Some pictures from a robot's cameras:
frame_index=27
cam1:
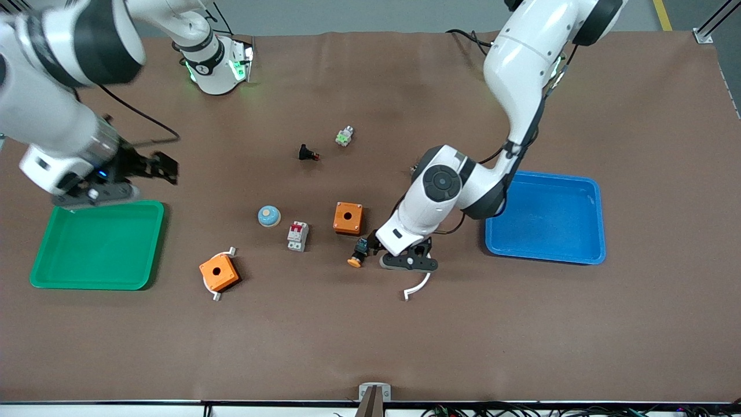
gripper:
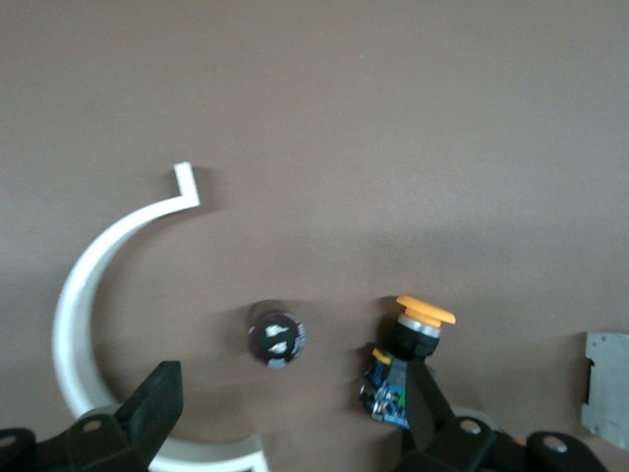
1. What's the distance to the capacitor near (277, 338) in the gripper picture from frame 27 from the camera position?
19.8 cm
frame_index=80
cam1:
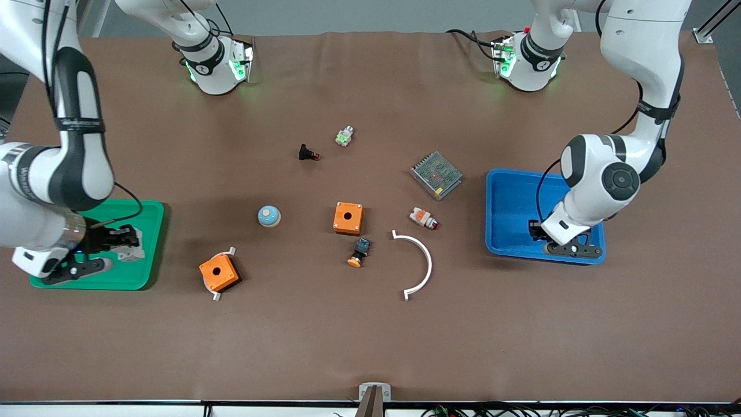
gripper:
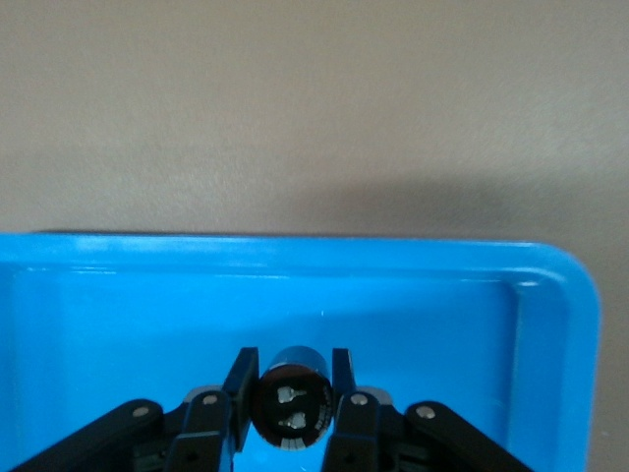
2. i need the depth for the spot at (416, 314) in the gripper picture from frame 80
21.1 cm
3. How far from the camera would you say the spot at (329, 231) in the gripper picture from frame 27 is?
25.2 cm
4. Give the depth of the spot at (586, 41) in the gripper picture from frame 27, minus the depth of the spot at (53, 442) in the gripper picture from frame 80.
7.9 cm
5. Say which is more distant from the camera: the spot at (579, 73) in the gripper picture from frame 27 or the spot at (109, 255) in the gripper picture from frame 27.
The spot at (579, 73) in the gripper picture from frame 27
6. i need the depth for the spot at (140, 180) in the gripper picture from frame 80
20.7 cm
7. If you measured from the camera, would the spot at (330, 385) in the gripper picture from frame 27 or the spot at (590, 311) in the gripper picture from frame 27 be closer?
The spot at (330, 385) in the gripper picture from frame 27
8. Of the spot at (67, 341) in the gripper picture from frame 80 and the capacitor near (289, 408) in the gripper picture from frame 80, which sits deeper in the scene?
The spot at (67, 341) in the gripper picture from frame 80
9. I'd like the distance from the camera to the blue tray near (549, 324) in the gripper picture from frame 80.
19.3 cm
